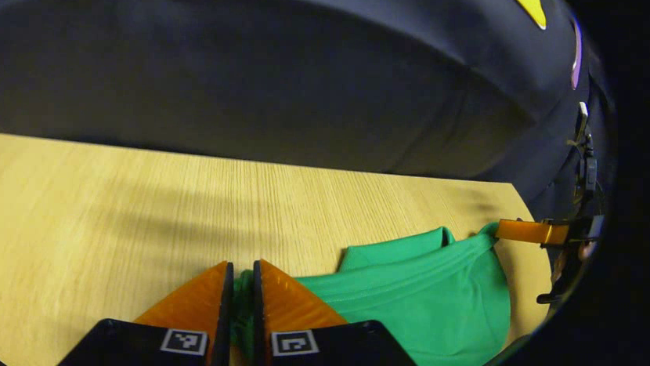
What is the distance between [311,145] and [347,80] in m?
0.082

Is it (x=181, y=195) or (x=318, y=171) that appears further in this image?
(x=318, y=171)

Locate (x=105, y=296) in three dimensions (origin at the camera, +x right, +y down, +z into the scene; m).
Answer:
(-0.129, 0.090, 0.097)

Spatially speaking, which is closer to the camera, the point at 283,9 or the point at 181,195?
the point at 283,9

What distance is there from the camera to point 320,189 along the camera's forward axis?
253 mm

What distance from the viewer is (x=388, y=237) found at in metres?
0.244

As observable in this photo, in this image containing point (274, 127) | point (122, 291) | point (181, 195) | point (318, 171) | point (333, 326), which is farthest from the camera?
point (318, 171)

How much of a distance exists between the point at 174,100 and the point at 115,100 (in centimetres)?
5.3

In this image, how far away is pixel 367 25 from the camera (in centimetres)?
15.2

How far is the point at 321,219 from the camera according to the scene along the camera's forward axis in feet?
0.740

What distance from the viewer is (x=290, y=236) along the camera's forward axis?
200 millimetres

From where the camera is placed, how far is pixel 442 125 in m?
0.271

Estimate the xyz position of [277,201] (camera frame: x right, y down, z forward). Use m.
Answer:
(-0.042, 0.019, 0.219)

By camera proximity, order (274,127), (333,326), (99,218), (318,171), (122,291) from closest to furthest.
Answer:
(333,326) < (122,291) < (99,218) < (274,127) < (318,171)

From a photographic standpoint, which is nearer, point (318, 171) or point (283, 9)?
point (283, 9)

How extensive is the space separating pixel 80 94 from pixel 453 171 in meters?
0.488

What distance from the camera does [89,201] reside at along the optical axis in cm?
13.1

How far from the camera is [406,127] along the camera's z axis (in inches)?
10.12

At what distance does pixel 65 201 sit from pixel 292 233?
0.641 ft

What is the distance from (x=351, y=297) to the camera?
0.173 metres

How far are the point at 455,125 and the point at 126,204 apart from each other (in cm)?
35.9

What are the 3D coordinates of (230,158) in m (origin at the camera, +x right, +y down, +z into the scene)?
(-0.090, -0.026, 0.228)

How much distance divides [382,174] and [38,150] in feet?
1.310
